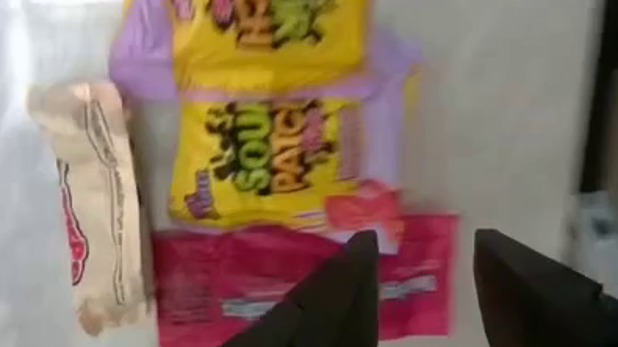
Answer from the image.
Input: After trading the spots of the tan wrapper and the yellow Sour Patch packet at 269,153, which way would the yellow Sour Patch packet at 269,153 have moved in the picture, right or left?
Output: Left
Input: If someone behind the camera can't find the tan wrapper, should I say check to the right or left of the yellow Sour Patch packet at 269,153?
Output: Left
